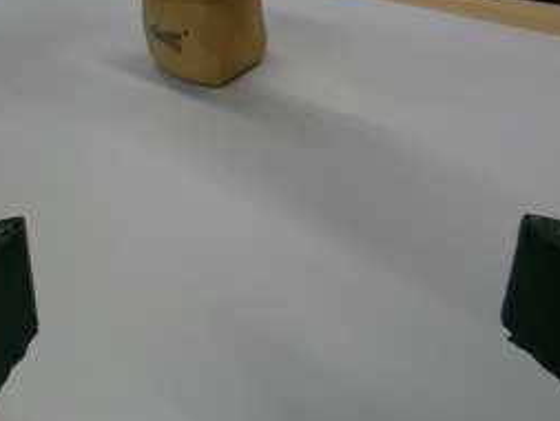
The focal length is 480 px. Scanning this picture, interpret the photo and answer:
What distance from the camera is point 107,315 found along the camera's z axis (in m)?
0.19

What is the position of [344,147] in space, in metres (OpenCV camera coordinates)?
(0.034, -0.034, 0.264)

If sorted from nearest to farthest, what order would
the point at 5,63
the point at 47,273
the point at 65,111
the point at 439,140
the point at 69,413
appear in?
the point at 69,413 < the point at 47,273 < the point at 439,140 < the point at 65,111 < the point at 5,63

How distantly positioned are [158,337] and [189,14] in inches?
7.53

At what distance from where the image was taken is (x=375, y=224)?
8.81 inches

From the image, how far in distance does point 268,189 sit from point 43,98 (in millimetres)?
187

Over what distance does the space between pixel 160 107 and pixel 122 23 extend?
146 millimetres

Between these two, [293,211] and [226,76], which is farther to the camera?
[226,76]

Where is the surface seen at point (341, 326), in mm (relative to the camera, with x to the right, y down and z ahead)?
(23, 44, 188)

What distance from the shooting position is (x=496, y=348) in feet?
0.59

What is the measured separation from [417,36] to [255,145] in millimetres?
159

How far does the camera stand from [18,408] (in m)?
0.17

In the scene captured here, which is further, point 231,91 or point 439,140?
point 231,91

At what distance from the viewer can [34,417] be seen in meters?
0.16

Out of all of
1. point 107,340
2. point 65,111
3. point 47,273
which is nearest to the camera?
point 107,340

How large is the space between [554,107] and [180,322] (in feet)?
0.77

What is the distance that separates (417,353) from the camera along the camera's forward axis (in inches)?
7.08

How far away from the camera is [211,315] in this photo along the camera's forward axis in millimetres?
192

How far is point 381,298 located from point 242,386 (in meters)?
0.07

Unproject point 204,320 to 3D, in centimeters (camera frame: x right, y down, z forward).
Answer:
(-3.0, 4.4, 19.0)

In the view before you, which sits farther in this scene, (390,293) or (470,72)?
(470,72)

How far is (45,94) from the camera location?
0.32 m

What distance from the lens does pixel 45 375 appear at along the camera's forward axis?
174 millimetres
